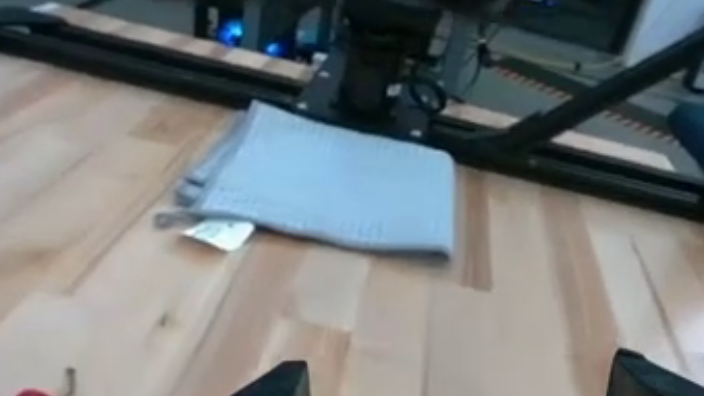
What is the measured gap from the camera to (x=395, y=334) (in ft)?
1.308

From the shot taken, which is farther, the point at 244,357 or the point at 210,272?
the point at 210,272

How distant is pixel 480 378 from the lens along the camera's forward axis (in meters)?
0.377

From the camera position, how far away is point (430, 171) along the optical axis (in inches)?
23.33

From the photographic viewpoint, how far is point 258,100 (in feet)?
2.154

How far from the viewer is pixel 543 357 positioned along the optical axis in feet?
1.326

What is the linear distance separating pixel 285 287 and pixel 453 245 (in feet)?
0.490

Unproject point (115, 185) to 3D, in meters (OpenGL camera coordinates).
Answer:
(-0.168, 0.008, -0.494)

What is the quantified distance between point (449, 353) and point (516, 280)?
11.3cm

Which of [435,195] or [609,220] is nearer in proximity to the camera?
[435,195]

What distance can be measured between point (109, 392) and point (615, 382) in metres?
0.277

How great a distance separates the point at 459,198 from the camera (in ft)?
1.936

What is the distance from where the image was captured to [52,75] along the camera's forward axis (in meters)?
0.652

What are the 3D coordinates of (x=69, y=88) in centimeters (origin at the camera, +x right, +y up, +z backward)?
(-25.3, 9.7, -63.5)

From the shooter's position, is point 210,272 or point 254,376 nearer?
point 254,376

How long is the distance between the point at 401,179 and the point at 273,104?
161 mm

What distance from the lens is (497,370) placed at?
1.265 feet

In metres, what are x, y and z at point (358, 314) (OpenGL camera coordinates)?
(0.004, -0.072, -0.411)

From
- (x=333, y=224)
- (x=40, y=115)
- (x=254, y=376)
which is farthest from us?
(x=40, y=115)

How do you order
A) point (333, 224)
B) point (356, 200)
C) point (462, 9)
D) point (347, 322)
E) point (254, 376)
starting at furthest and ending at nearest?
point (356, 200)
point (333, 224)
point (347, 322)
point (254, 376)
point (462, 9)

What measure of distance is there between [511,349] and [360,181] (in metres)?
0.200

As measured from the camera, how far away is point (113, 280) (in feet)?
1.295

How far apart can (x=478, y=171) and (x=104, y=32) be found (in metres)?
0.421
